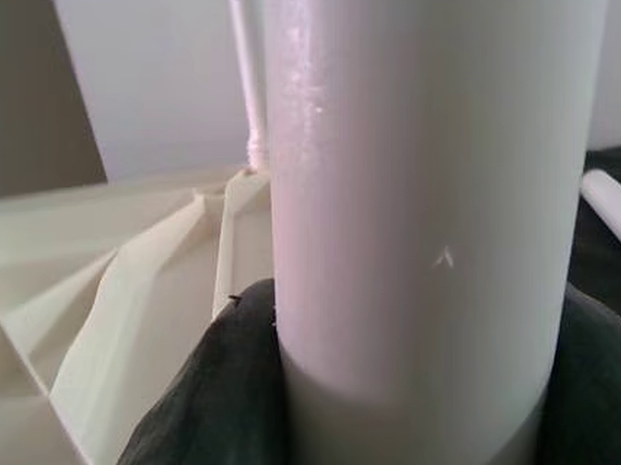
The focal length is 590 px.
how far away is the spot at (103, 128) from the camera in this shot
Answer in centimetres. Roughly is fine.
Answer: 63 centimetres
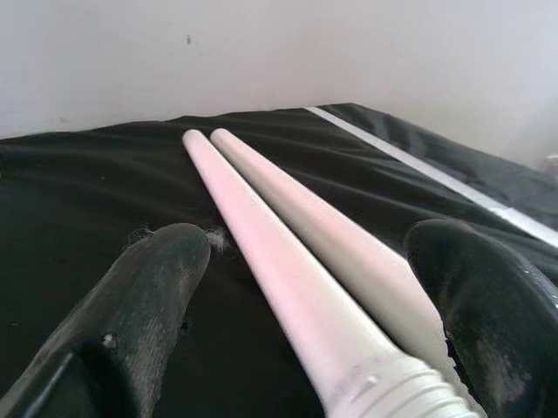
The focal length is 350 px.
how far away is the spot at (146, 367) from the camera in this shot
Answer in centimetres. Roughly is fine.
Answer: 6 centimetres
